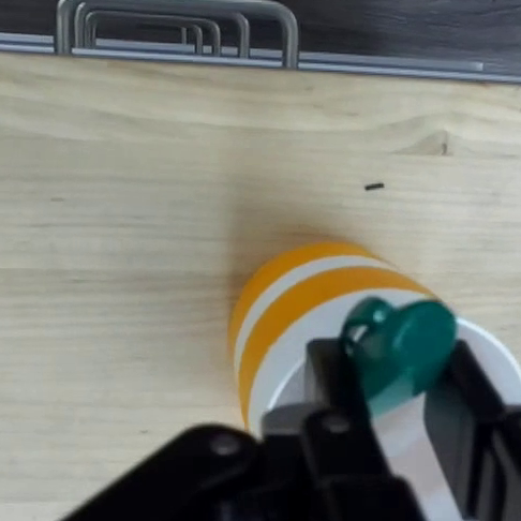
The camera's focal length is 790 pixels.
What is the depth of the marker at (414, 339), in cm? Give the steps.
True size ≈ 2.1 cm
Endpoints: (355, 363), (456, 324)
Size in pixels = sqrt((456 - 355)^2 + (363 - 324)^2) = 108 px
Depth = focal length * true size / size in pixels = 790 * 2.1 / 108 = 15.4 cm
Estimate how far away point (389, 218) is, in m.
0.27
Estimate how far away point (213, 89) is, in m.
0.24
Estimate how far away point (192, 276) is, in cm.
26.0
